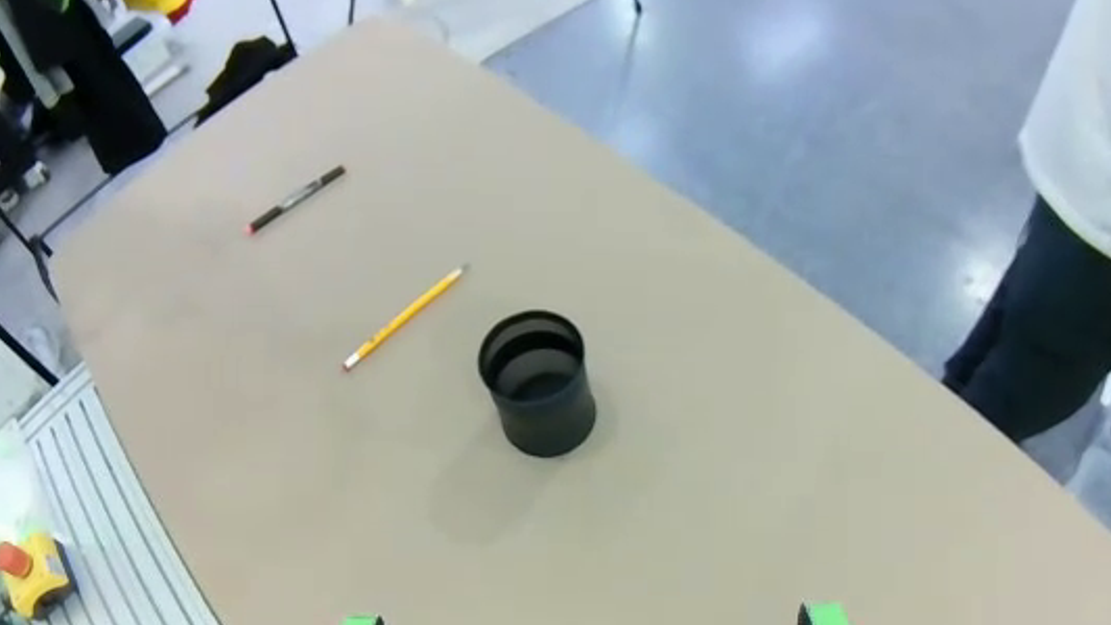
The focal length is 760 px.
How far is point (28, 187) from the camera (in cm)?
235.6
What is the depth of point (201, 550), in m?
0.63
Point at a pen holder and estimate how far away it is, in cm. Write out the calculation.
Location: (531, 354)
Opposite edges: (523, 312), (549, 456)
Apparent span = √((549 - 523)² + (456 - 312)²) = 146 px
Physical span ≈ 12.0 cm
Depth = focal length × physical span / apparent span = 760 × 12.0 / 146 = 62.5 cm
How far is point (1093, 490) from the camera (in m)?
1.37
